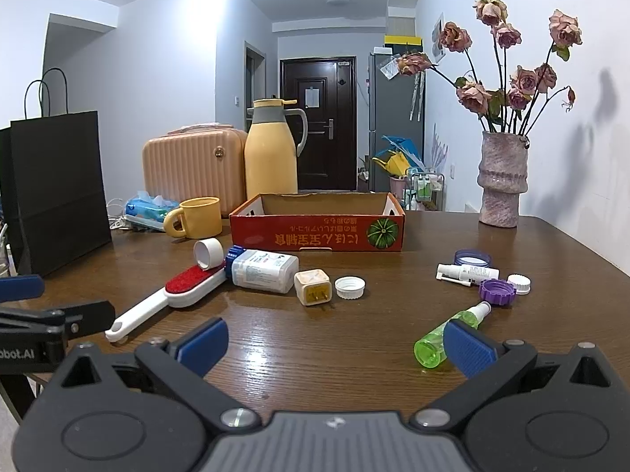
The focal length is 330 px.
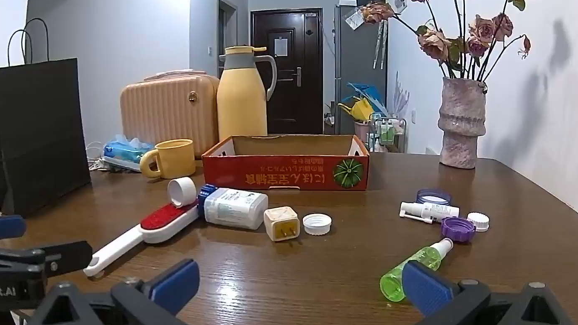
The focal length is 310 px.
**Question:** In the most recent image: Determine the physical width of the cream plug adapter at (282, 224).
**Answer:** Approx. 4.8 cm.

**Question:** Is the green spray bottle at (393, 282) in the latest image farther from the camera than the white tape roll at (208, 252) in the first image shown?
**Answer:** No.

